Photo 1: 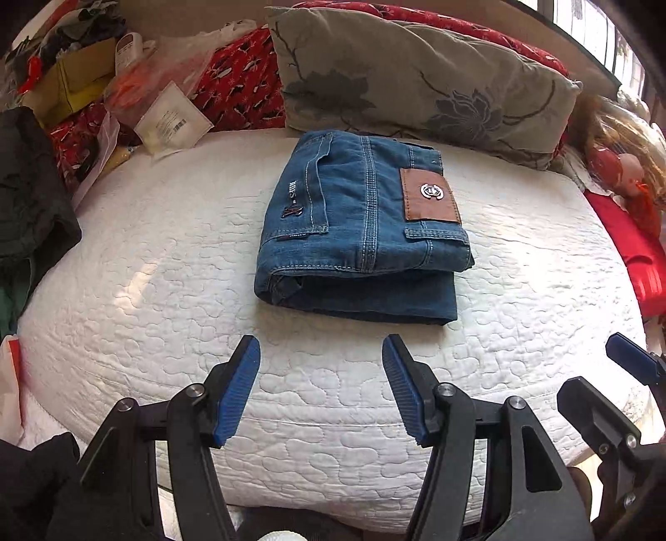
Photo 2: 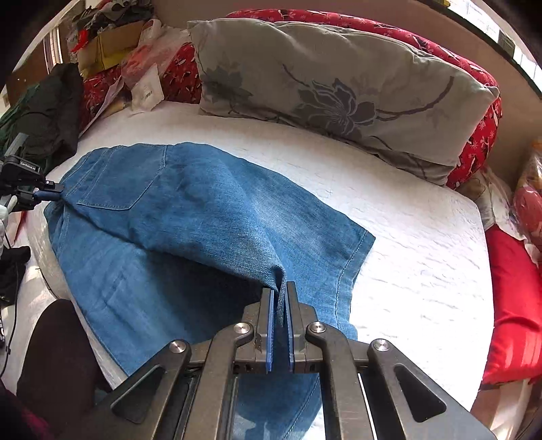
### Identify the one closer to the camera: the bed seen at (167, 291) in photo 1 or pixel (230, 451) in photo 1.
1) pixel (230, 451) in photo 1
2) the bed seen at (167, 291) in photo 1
1

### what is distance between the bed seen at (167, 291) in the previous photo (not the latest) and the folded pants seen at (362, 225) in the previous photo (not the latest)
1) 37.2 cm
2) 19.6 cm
2

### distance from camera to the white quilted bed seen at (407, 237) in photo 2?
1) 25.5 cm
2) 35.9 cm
1

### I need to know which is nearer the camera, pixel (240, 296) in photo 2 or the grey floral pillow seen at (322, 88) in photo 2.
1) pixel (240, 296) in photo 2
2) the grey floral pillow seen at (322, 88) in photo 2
1

